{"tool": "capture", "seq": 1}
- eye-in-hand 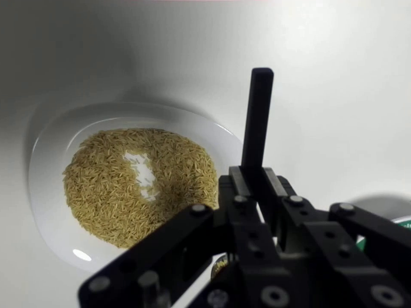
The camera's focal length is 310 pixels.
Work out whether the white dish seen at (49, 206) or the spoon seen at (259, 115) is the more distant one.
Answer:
white dish
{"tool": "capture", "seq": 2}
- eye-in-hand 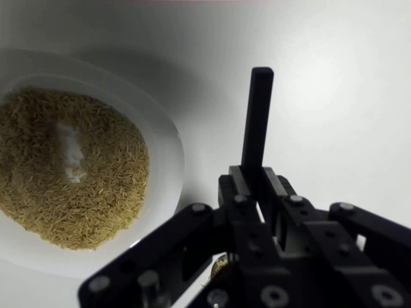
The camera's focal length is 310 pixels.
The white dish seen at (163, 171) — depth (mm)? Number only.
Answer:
301
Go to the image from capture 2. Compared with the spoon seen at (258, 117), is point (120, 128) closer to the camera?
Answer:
No.
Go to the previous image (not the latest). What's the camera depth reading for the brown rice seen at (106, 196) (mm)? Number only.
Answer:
323
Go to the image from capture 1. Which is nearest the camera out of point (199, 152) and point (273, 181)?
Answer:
point (273, 181)
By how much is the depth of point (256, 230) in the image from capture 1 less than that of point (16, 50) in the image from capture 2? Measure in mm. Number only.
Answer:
166
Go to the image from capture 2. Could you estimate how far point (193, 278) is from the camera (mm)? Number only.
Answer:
118
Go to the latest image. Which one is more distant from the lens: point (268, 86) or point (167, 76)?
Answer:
point (167, 76)
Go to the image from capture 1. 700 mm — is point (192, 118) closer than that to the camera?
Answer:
Yes.
